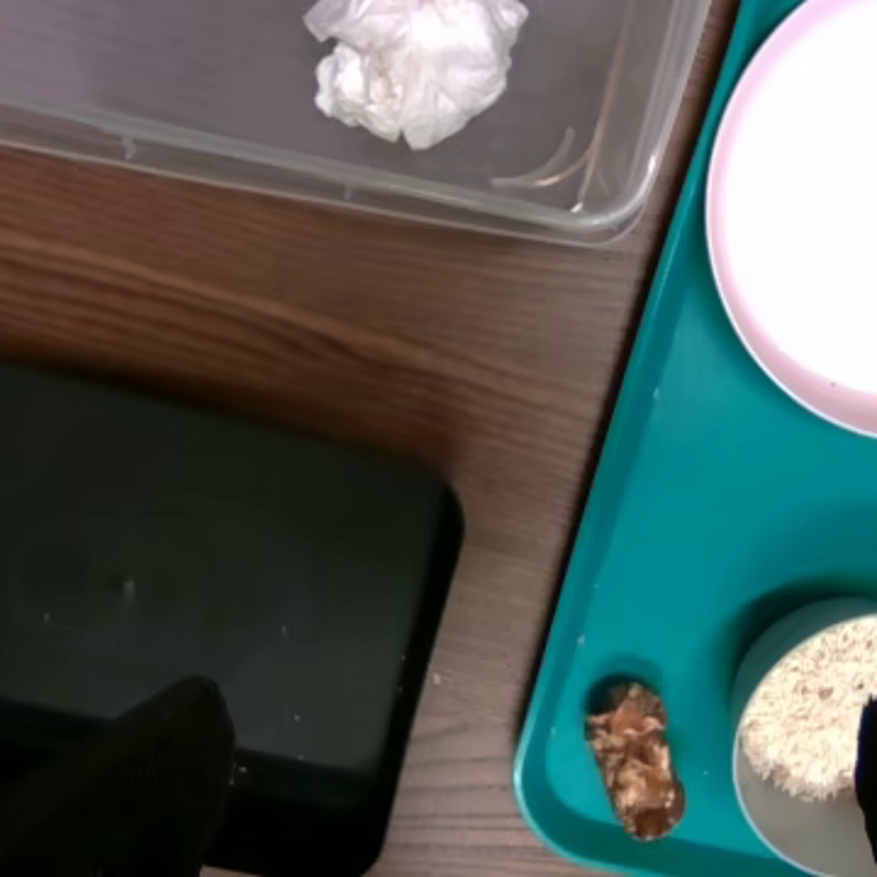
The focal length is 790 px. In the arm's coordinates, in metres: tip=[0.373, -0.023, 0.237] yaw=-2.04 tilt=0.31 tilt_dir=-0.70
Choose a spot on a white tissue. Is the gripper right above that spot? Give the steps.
White tissue: pixel (412, 71)
Where the gripper would land: (505, 429)
Error right in the image ≈ -0.032 m
Error up in the image ≈ 0.132 m
Image right, in the arm's axes = (cos(yaw), sin(yaw)) = (cos(-2.04), sin(-2.04)) = (-0.452, -0.892)
Image up, in the arm's axes = (-sin(yaw), cos(yaw)) = (0.892, -0.452)
Move = error right × image right + error up × image up = -0.032 × (-0.452, -0.892) + 0.132 × (0.892, -0.452) = (0.132, -0.031) m
Goal = tip + move = (0.373, -0.023) + (0.132, -0.031) = (0.505, -0.054) m
Length of the move = √(0.132² + (-0.031)²) = 0.136 m
Lined up (within 0.02 m)? 0.136 ≥ 0.02, so no
